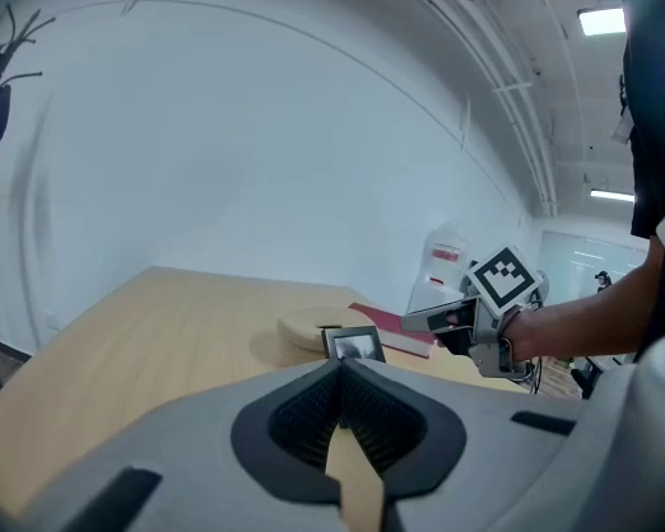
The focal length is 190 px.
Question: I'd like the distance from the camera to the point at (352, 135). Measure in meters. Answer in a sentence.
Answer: The point at (352, 135) lies at roughly 0.924 meters from the camera.

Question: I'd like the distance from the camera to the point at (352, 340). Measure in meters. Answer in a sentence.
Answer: The point at (352, 340) lies at roughly 0.317 meters from the camera.

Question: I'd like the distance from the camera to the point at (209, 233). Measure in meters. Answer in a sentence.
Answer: The point at (209, 233) lies at roughly 0.746 meters from the camera.

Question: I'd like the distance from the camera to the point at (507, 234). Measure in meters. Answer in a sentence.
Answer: The point at (507, 234) lies at roughly 2.169 meters from the camera.

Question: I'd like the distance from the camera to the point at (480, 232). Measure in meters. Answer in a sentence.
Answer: The point at (480, 232) lies at roughly 1.730 meters from the camera.

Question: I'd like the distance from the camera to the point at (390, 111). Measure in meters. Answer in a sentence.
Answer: The point at (390, 111) lies at roughly 0.986 meters from the camera.

